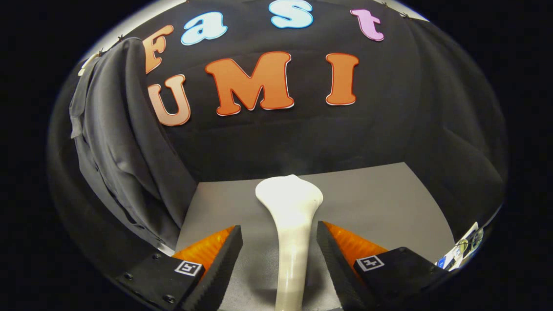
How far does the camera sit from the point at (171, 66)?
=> 56.1 centimetres from the camera.
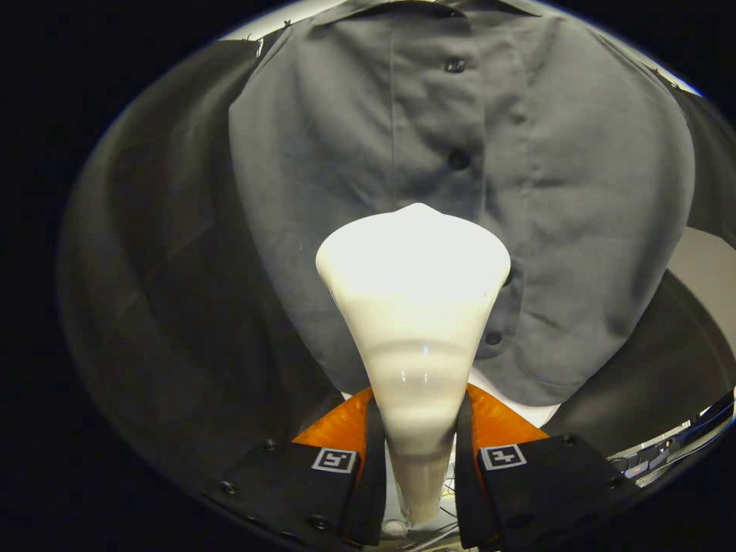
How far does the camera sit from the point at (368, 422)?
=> 10.3 centimetres from the camera.
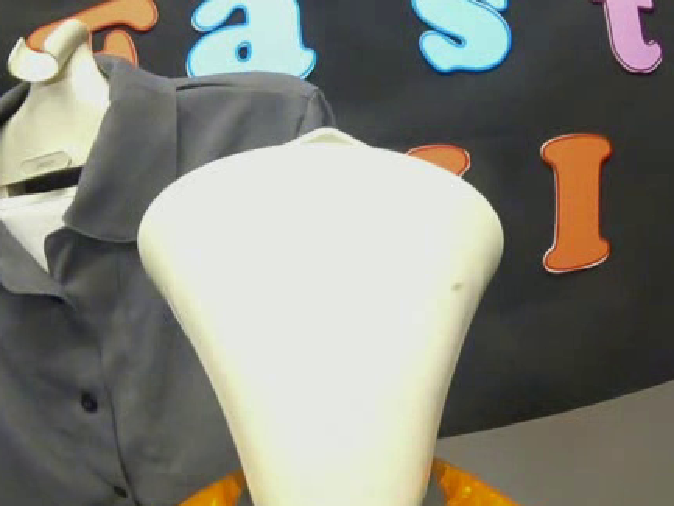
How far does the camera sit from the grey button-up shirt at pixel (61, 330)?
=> 31.0 centimetres from the camera.
